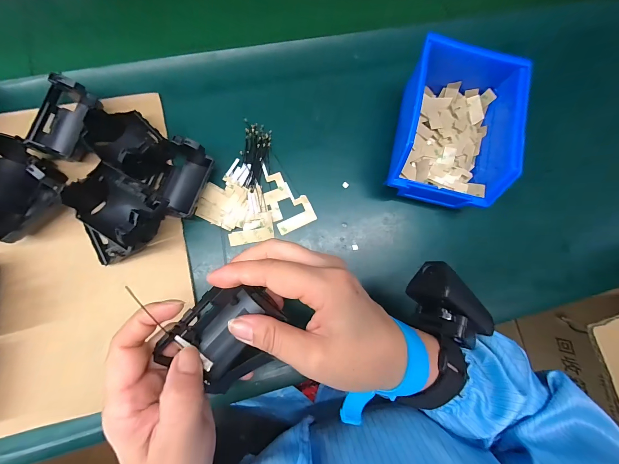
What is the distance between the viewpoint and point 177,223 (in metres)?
0.280

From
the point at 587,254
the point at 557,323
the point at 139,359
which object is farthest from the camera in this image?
the point at 557,323

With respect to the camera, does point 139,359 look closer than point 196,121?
Yes

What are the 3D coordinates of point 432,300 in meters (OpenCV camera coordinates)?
(0.088, 0.050, 0.202)

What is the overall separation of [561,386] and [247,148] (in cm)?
34.5

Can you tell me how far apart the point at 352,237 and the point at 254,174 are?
125 mm

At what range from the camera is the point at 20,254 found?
0.869ft

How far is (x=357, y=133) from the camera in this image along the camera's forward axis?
31.4 centimetres

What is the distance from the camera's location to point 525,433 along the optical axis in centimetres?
19.7

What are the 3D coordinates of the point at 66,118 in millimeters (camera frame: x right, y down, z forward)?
(-236, -111, 271)

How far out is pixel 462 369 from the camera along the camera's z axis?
0.192 metres

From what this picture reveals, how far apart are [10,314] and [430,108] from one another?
463mm

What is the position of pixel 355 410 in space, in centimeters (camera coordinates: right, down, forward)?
(3.1, 12.2, 19.0)

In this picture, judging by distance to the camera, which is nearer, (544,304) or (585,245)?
(544,304)

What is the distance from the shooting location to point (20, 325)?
0.257 meters

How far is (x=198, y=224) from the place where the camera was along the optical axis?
286 millimetres

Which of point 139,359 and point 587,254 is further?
point 587,254

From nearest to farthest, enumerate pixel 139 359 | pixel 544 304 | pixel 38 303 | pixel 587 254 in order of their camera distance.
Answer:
pixel 139 359 → pixel 38 303 → pixel 544 304 → pixel 587 254

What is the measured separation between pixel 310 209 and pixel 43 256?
0.863 ft

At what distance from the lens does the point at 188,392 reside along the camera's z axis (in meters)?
0.150

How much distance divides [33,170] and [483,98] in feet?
1.449

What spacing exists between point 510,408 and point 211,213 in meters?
0.287

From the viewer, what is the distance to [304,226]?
0.299m
